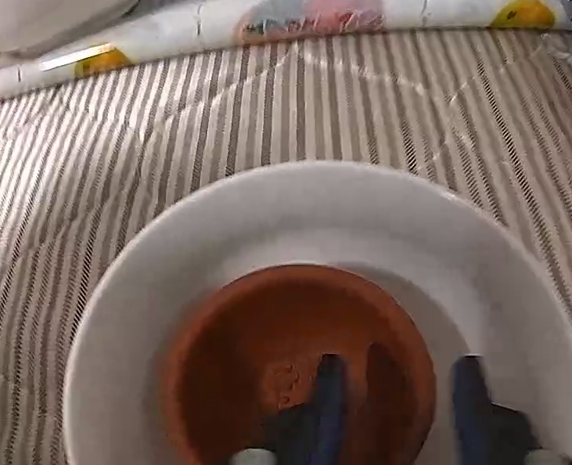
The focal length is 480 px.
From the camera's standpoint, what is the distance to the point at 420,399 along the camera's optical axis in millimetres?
101

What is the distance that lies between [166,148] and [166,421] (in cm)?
14.2

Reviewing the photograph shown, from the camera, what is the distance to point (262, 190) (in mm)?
131

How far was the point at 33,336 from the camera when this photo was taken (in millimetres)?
183

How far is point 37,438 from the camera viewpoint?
159 millimetres

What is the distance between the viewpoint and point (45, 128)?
0.839ft

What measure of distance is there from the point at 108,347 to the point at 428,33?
0.233m

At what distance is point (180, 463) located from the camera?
4.68 inches

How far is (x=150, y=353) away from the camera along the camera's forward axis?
0.126 metres

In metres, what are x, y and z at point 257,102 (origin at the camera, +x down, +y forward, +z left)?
(-0.064, 0.235, 0.016)

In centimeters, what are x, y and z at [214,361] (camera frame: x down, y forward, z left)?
(3.4, 12.7, 2.0)

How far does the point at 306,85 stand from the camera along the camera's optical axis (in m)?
0.237

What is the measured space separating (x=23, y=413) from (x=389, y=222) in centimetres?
16.1

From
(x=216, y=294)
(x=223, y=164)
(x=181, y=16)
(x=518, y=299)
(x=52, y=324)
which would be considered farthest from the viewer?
(x=181, y=16)

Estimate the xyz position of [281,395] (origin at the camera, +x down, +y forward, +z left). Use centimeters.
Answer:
(4.5, 12.8, 0.3)

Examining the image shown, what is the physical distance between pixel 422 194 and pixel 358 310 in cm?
3.4

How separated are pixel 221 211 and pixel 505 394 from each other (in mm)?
89

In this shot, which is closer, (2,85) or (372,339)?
(372,339)

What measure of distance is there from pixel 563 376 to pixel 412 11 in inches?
8.31

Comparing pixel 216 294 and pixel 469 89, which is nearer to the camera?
pixel 216 294

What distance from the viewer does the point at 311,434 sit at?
8.5cm

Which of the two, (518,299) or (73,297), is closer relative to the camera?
(518,299)

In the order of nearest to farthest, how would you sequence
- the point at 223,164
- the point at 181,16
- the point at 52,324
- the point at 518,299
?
the point at 518,299, the point at 52,324, the point at 223,164, the point at 181,16
